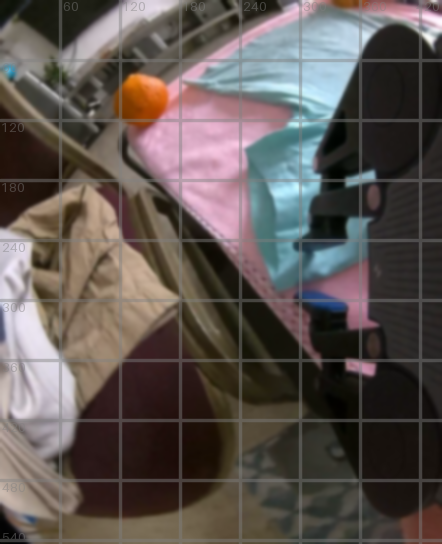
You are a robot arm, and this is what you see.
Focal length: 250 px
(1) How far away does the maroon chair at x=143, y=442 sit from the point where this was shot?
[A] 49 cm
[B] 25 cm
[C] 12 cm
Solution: C
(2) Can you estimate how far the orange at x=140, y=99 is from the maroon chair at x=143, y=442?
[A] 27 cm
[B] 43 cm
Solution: B
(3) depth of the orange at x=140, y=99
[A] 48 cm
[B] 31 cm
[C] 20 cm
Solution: B
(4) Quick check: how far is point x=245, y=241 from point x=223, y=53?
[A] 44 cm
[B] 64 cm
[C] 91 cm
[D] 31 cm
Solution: A
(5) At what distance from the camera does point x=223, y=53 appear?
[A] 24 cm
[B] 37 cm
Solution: B
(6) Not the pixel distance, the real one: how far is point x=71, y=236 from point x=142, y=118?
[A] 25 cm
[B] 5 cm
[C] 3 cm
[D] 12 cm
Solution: A
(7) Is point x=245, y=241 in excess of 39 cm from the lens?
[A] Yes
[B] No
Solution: B
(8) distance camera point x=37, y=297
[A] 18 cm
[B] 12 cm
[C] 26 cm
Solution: A
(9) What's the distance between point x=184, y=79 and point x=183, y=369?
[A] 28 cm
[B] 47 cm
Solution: B
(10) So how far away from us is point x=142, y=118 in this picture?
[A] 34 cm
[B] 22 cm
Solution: A
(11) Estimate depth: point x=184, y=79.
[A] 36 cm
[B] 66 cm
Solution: A
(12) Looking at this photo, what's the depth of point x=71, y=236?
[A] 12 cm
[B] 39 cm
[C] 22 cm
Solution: C
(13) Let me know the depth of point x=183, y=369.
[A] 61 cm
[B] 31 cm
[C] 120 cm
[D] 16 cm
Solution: D
